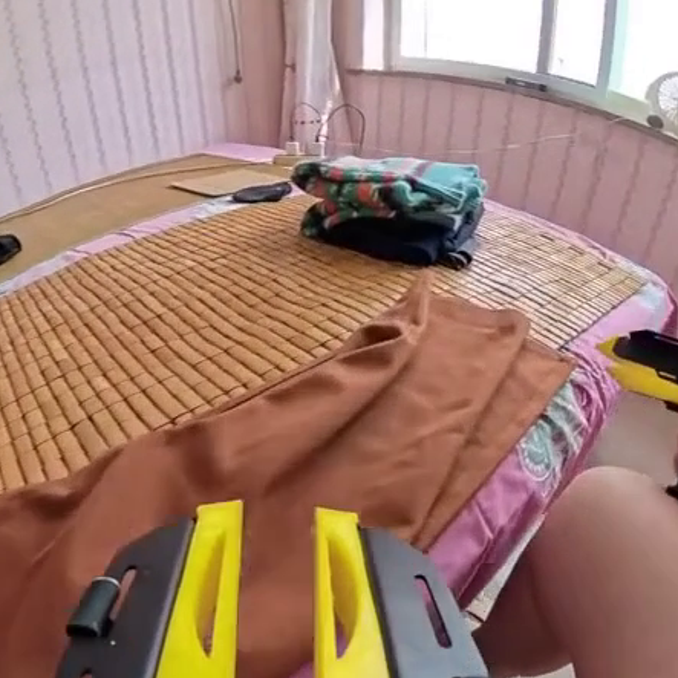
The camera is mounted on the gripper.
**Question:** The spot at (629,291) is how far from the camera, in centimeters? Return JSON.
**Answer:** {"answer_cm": 90.3}

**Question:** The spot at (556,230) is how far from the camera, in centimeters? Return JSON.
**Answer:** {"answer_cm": 121.0}

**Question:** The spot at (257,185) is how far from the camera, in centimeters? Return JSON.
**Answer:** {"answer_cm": 138.5}

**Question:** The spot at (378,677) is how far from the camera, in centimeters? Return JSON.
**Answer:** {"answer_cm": 5.9}

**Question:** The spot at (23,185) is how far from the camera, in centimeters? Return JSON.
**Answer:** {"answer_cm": 163.9}

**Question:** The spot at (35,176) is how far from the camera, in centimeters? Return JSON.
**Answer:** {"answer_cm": 166.8}

